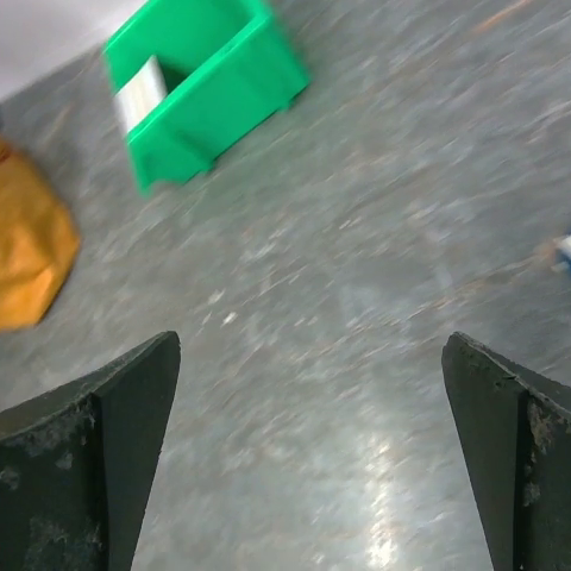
The green bin located at x=231, y=70: how far in front of the fingers, along the direction the hand points? Report lengths in cm. -> Approximately 25.0 cm
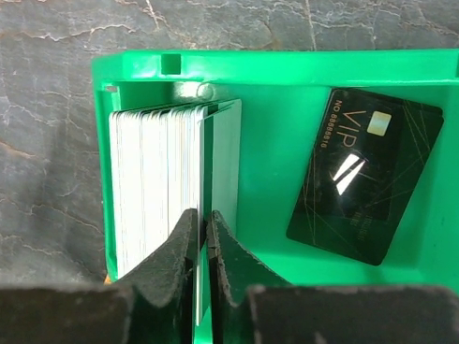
The black VIP card located at x=375, y=140: how far in front of the fingers, along the direction the hand points? Report lengths in cm. -> Approximately 4.5 cm
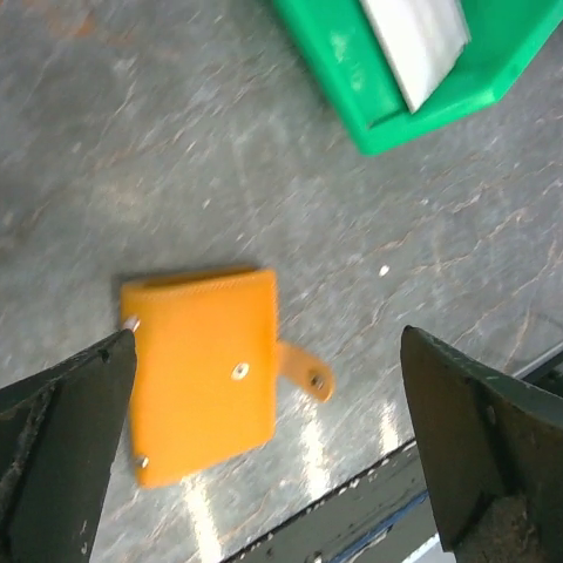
The white credit card located at x=421, y=34: how far in front of the fingers, along the direction the hand points? Report lengths in cm. -> Approximately 13.9 cm
